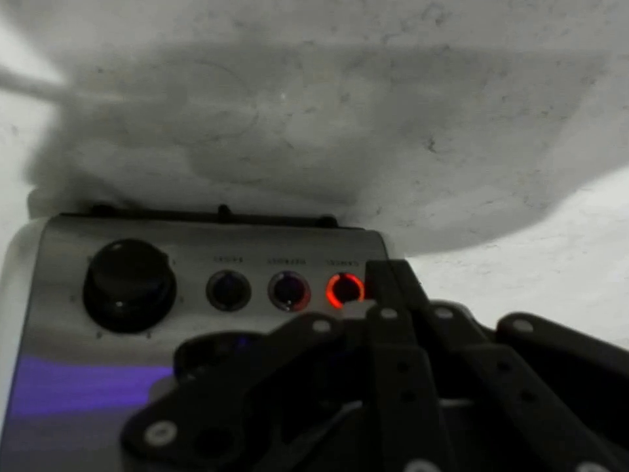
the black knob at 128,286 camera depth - 15 cm.
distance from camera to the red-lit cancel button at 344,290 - 19 cm.
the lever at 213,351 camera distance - 15 cm.
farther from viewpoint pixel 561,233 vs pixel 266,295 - Pixel 561,233.
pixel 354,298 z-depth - 19 cm.
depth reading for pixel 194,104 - 16 cm.
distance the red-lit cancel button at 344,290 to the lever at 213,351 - 6 cm.
